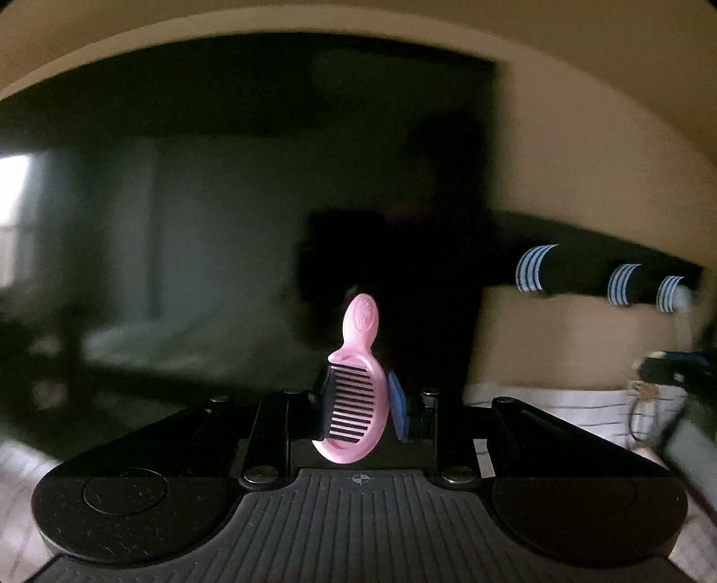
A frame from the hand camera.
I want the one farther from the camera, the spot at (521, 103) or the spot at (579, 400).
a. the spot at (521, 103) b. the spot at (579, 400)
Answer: b
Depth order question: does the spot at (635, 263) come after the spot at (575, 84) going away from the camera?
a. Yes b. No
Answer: a
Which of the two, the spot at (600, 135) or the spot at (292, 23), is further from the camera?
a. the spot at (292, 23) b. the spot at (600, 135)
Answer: b
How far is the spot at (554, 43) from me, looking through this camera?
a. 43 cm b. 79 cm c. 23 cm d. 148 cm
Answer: c
